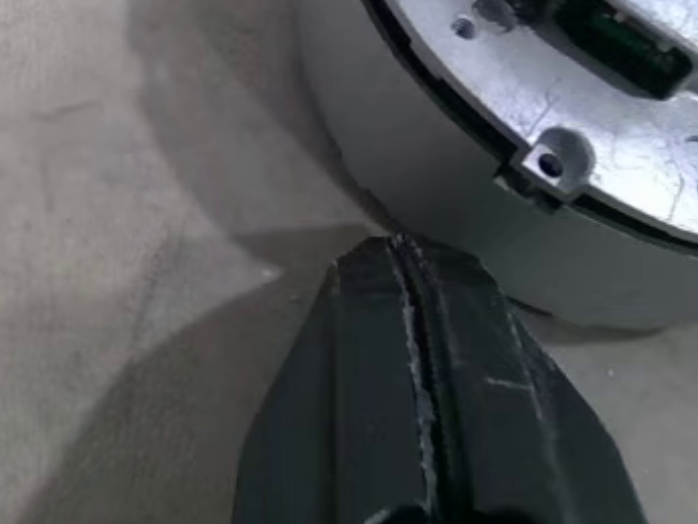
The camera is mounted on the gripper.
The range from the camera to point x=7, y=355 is 0.090 metres.
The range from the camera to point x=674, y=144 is 0.086 metres.
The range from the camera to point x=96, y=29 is 0.112 metres.
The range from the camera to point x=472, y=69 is 0.082 metres.
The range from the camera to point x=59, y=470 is 0.087 metres.
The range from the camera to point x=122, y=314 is 0.096 metres.
